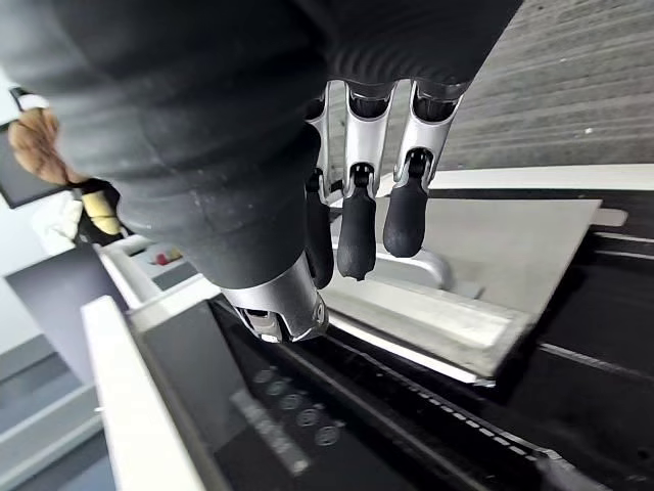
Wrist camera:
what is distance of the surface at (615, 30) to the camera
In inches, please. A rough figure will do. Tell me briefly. That's 17 inches.
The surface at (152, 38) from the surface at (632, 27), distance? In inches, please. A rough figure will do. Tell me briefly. About 27 inches.
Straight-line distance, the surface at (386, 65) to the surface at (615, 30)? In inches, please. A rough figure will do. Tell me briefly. 25 inches
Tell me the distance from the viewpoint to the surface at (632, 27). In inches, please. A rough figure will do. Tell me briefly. Approximately 17 inches.
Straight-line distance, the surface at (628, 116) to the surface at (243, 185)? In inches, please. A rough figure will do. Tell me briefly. They're about 27 inches apart.
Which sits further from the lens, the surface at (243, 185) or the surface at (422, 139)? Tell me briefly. the surface at (422, 139)
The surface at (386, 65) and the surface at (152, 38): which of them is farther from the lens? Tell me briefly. The surface at (386, 65) is further away.
